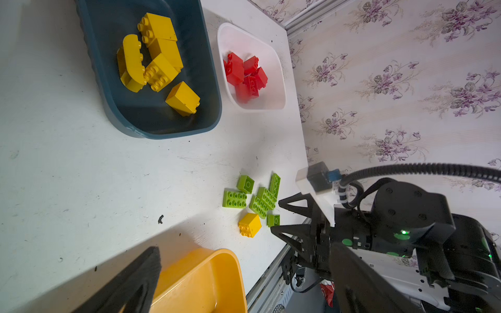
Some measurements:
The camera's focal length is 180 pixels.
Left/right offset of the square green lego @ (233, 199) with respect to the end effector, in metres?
Left by 0.030m.
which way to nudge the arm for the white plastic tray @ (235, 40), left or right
Left.
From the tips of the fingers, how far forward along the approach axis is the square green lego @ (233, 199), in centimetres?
23.7cm.
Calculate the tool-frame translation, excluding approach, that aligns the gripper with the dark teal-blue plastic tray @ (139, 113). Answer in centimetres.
Left by 15.9cm and up by 2.1cm.
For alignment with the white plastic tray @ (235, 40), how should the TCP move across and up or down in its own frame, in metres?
Left by 0.027m and up by 0.123m.
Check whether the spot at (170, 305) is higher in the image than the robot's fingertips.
No.
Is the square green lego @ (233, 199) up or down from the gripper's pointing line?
Down.
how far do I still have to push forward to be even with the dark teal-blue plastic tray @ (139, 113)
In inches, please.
7.7in.
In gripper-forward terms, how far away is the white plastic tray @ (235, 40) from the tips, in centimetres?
39.5cm.
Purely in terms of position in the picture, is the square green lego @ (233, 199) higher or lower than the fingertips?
Higher.
